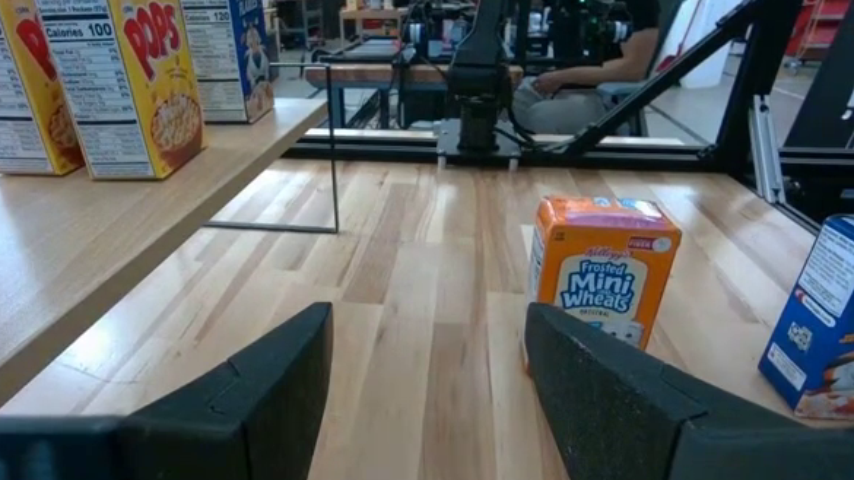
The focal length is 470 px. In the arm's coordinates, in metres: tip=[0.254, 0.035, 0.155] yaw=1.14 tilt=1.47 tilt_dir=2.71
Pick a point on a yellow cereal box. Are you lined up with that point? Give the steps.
Yellow cereal box: at (113, 15)
Where the gripper would land, going straight down: below the picture
Error right in the picture ≈ -0.144 m
Error up in the picture ≈ 0.162 m
Picture right, in the arm's axes = (cos(yaw), sin(yaw)) = (cos(1.14), sin(1.14)) = (0.418, 0.909)
Picture up, in the arm's axes = (-sin(yaw), cos(yaw)) = (-0.909, 0.418)
Move = error right × picture right + error up × picture up = -0.144 × (0.418, 0.909) + 0.162 × (-0.909, 0.418) = (-0.207, -0.063) m
New position = tip + move = (0.254, 0.035) + (-0.207, -0.063) = (0.047, -0.028) m
Distance to move = √((-0.207)² + (-0.063)²) = 0.216 m
Lined up (within 0.02 m)? 0.216 ≥ 0.02, so no
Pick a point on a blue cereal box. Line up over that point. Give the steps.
Blue cereal box: at (809, 356)
Where the gripper would land, going straight down: below the picture
Error right in the picture ≈ 0.241 m
Error up in the picture ≈ 0.137 m
Picture right, in the arm's axes = (cos(yaw), sin(yaw)) = (cos(1.14), sin(1.14)) = (0.418, 0.909)
Picture up, in the arm's axes = (-sin(yaw), cos(yaw)) = (-0.909, 0.418)
Move = error right × picture right + error up × picture up = 0.241 × (0.418, 0.909) + 0.137 × (-0.909, 0.418) = (-0.024, 0.276) m
New position = tip + move = (0.254, 0.035) + (-0.024, 0.276) = (0.230, 0.311) m
Distance to move = √((-0.024)² + 0.276²) = 0.277 m
Lined up already (within 0.02 m)? 0.277 ≥ 0.02, so no
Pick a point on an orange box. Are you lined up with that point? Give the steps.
Orange box: at (605, 240)
Where the gripper would land, going straight down: below the picture
Error right in the picture ≈ 0.113 m
Error up in the picture ≈ 0.160 m
Picture right, in the arm's axes = (cos(yaw), sin(yaw)) = (cos(1.14), sin(1.14)) = (0.418, 0.909)
Picture up, in the arm's axes = (-sin(yaw), cos(yaw)) = (-0.909, 0.418)
Move = error right × picture right + error up × picture up = 0.113 × (0.418, 0.909) + 0.160 × (-0.909, 0.418) = (-0.098, 0.170) m
New position = tip + move = (0.254, 0.035) + (-0.098, 0.170) = (0.156, 0.205) m
Distance to move = √((-0.098)² + 0.170²) = 0.196 m
Lined up (within 0.02 m)? 0.196 ≥ 0.02, so no
